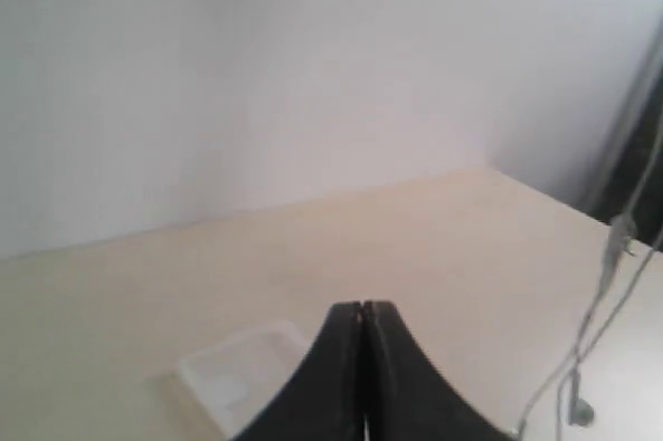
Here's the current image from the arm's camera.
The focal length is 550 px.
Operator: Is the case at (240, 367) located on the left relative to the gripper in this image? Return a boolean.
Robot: True
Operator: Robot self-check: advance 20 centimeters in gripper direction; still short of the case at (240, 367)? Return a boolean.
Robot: True
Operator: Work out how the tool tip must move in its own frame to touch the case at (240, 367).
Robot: Left by 10.5 centimeters / down by 24.7 centimeters / forward by 31.1 centimeters
